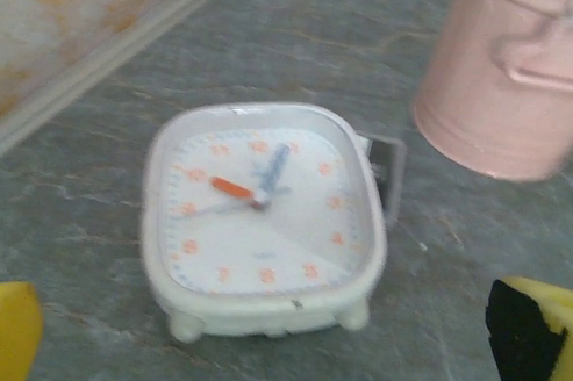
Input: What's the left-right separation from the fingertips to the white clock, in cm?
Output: Right by 0.1 centimeters.
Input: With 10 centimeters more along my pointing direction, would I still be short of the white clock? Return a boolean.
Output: False
